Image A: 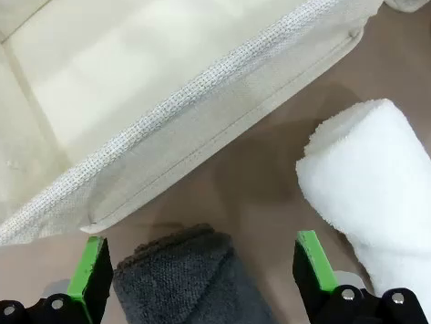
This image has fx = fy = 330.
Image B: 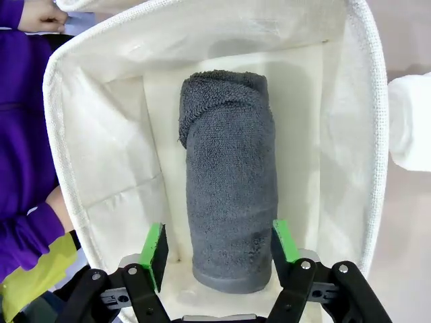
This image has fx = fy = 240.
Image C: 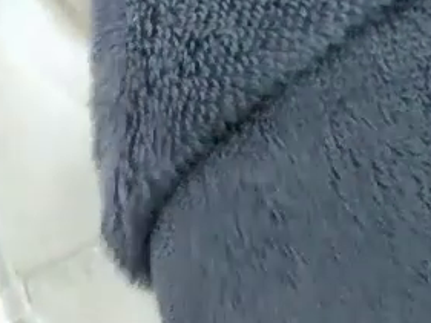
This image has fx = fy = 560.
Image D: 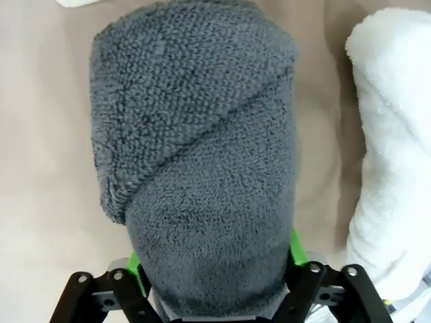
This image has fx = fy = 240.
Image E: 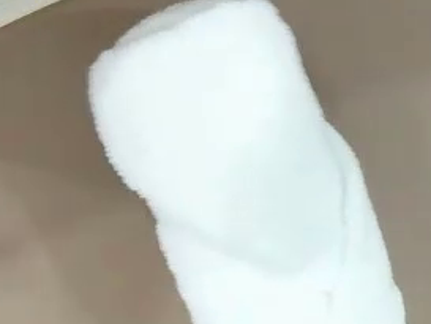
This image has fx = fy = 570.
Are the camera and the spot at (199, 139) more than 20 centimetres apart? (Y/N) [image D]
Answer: N
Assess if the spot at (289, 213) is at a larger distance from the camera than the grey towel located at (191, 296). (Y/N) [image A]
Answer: Y
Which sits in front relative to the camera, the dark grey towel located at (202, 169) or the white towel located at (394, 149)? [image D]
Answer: the dark grey towel
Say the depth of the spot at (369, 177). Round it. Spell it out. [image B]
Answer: ten centimetres
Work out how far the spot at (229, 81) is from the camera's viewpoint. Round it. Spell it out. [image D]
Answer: seven centimetres
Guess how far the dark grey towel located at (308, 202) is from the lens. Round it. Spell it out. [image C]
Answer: eight centimetres
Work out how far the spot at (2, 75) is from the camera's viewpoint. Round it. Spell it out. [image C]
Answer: nineteen centimetres
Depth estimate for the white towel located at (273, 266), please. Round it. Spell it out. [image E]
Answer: nineteen centimetres
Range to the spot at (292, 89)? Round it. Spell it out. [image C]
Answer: eight centimetres
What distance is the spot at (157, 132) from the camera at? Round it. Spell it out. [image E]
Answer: nineteen centimetres
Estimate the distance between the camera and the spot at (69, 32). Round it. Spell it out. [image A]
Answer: twenty-five centimetres
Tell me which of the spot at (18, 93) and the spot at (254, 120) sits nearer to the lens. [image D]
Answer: the spot at (254, 120)
